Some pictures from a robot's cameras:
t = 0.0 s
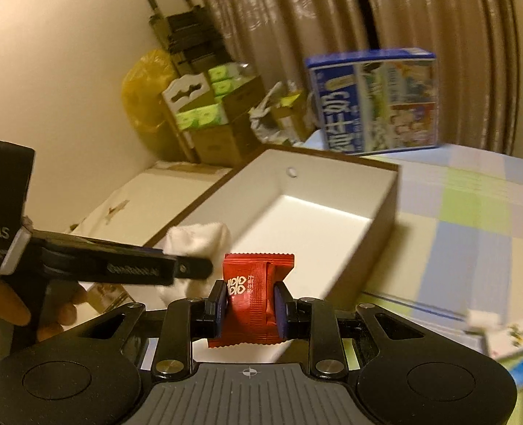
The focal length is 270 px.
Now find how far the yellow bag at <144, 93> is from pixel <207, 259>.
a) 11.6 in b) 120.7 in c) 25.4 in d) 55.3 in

d) 55.3 in

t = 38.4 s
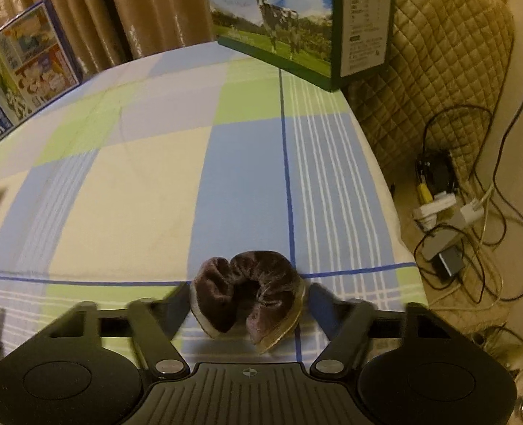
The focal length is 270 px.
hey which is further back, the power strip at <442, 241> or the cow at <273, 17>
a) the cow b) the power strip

b) the power strip

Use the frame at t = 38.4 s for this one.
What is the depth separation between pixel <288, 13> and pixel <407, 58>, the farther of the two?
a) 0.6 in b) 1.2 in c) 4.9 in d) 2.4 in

c) 4.9 in

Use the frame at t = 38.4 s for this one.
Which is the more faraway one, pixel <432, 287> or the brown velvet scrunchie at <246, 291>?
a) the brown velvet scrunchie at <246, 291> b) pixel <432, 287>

b) pixel <432, 287>

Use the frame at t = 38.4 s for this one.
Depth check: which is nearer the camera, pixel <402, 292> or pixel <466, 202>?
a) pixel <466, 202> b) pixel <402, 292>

b) pixel <402, 292>

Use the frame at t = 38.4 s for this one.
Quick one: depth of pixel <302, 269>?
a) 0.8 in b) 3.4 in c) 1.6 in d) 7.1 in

d) 7.1 in

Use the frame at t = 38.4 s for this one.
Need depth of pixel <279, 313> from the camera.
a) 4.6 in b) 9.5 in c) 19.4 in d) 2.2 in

a) 4.6 in

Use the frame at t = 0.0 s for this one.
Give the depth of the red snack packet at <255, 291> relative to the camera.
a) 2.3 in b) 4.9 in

b) 4.9 in

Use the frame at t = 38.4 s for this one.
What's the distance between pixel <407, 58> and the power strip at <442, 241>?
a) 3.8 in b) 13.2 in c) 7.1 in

b) 13.2 in

